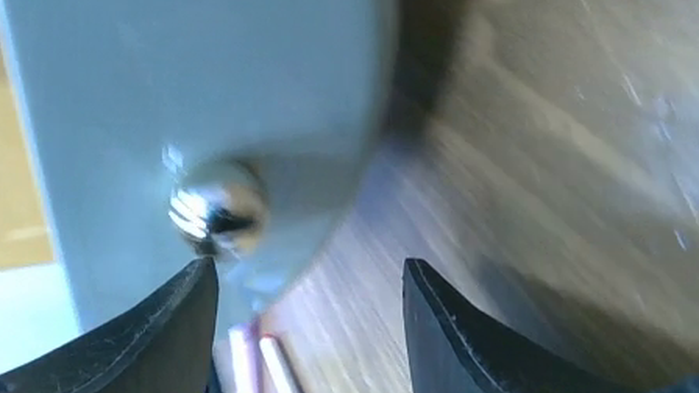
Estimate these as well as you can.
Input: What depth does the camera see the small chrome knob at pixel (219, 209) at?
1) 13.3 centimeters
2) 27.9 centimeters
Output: 1) 13.3 centimeters
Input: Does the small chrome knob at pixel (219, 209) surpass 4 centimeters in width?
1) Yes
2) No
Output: 2) No
